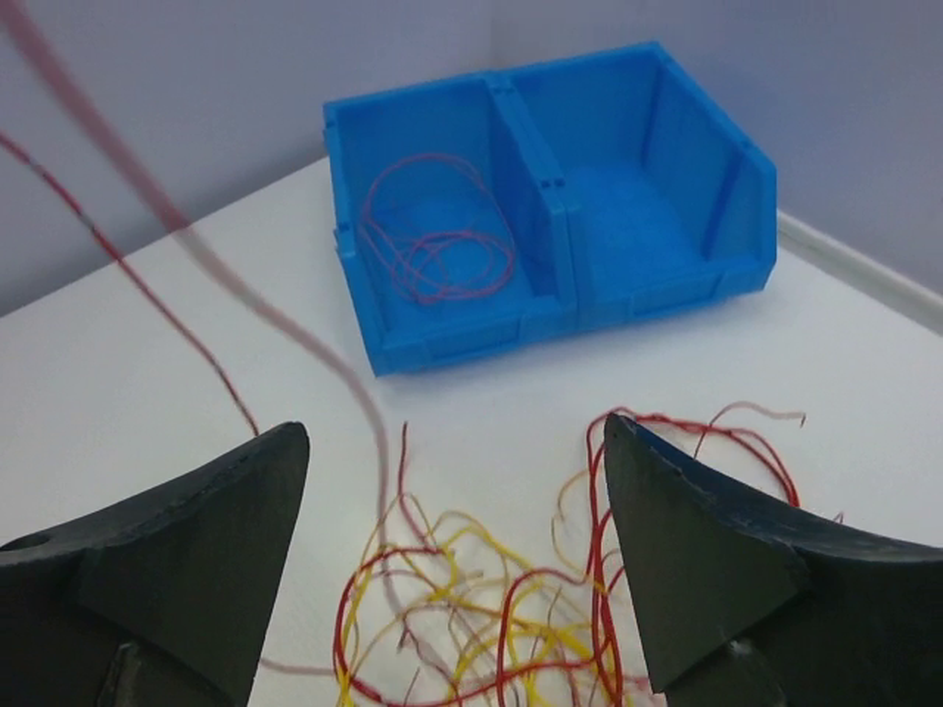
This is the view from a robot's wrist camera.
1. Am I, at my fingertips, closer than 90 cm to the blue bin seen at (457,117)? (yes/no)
yes
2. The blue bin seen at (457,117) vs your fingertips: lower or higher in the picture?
higher
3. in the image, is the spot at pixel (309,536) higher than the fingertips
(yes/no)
no
